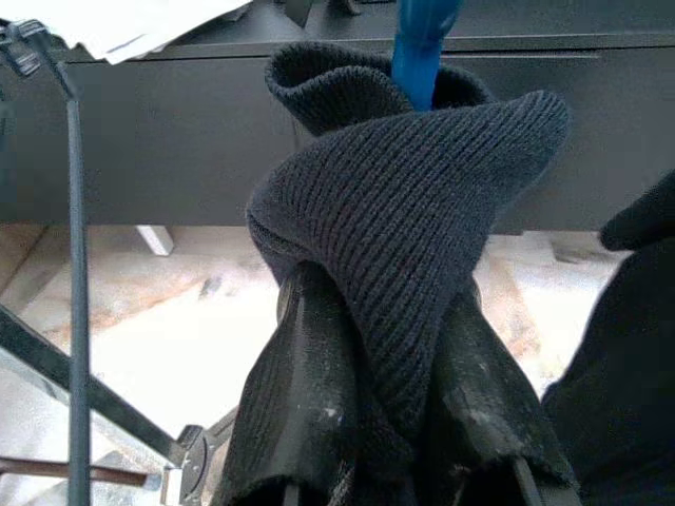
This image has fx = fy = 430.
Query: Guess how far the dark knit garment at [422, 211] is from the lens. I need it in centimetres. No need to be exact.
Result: 6 centimetres
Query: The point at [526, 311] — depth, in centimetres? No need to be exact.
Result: 86 centimetres
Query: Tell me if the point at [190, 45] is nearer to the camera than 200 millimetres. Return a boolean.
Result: False
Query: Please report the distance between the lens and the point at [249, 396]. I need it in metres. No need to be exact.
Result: 0.06 metres
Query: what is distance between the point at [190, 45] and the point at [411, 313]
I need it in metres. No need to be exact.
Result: 0.54 metres
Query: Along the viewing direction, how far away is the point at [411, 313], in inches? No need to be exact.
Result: 2 inches
